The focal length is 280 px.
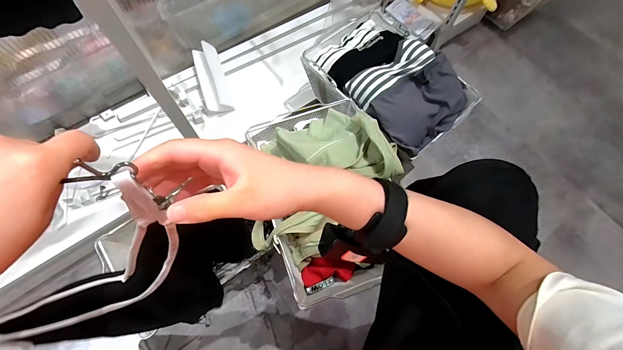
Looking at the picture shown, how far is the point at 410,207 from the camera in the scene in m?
0.247

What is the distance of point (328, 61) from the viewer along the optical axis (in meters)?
0.659

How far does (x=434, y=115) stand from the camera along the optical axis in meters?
0.589

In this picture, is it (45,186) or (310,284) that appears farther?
(310,284)

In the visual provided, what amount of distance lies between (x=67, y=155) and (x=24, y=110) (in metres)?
0.752

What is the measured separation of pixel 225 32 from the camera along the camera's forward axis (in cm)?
84.7

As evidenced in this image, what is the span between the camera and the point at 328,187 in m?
0.227

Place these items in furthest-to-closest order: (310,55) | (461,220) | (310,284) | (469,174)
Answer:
(310,55)
(310,284)
(469,174)
(461,220)

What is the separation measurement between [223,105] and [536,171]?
1087 millimetres

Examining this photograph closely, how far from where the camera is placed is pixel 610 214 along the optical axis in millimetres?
883

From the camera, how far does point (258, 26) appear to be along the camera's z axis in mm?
915

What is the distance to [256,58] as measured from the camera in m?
0.854

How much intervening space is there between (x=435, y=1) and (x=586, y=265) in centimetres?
95.3

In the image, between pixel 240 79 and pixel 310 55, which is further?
pixel 240 79

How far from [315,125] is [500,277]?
428 mm

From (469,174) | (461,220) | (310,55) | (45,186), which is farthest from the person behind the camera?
(310,55)

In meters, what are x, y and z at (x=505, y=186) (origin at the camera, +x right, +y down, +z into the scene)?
(0.225, 0.013, 0.331)

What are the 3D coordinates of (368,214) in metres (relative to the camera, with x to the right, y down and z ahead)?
(0.048, 0.033, 0.242)

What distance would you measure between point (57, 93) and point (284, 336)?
812 millimetres

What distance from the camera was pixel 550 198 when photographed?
864 millimetres

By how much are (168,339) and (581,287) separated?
2.562 feet

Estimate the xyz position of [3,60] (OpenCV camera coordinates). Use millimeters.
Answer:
(-787, -292, 728)
